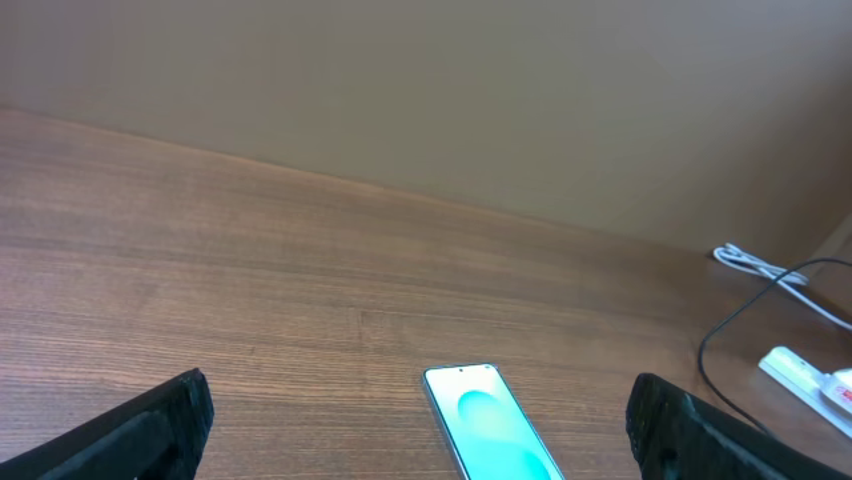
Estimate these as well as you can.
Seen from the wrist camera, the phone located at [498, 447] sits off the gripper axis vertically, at 0.188 meters down.
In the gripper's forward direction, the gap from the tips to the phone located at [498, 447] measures 0.135 meters.
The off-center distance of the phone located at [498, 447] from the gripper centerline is 0.050 meters right.
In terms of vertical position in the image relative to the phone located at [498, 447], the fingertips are further up.
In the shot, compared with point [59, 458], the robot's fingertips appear higher.
